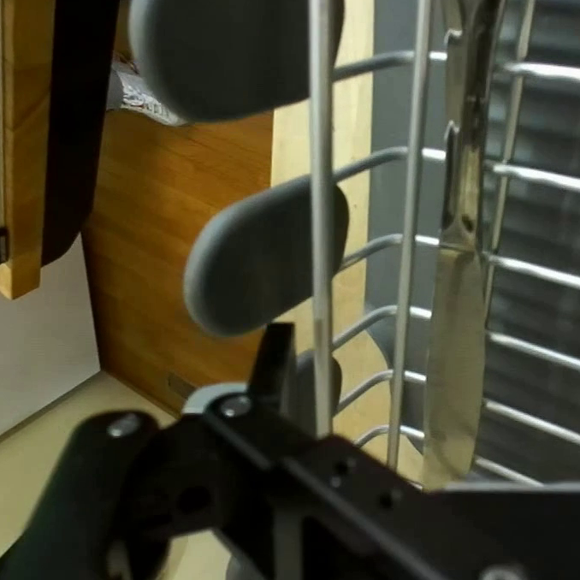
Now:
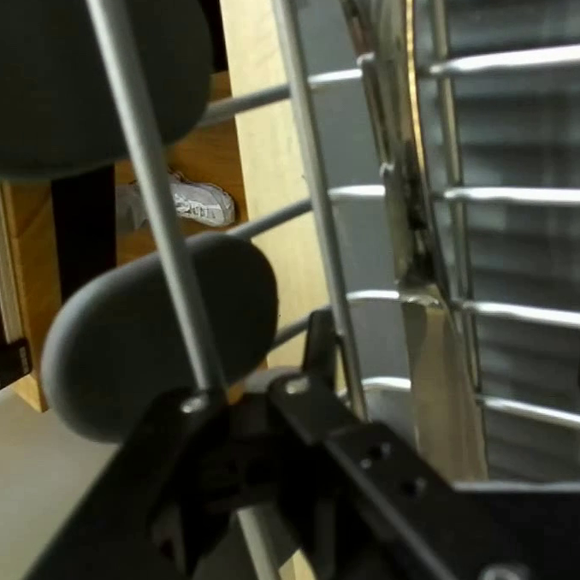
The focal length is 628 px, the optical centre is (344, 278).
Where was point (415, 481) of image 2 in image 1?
on the gripper
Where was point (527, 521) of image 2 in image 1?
on the gripper
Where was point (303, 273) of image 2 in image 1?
hidden
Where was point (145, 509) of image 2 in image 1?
on the gripper
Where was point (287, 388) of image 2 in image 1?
on the gripper
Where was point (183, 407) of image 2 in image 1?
on the gripper
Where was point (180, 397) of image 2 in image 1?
on the gripper
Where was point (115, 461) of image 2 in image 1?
on the gripper
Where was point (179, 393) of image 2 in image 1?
on the gripper
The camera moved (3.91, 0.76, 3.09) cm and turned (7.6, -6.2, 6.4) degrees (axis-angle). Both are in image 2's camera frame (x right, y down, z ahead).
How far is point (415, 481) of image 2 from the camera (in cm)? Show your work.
In image 1: it moves with the camera, so can't triangulate
Depth by eye ≈ 8.8 cm
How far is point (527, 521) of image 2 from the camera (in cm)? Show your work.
In image 1: it moves with the camera, so can't triangulate
Depth by eye ≈ 8.9 cm
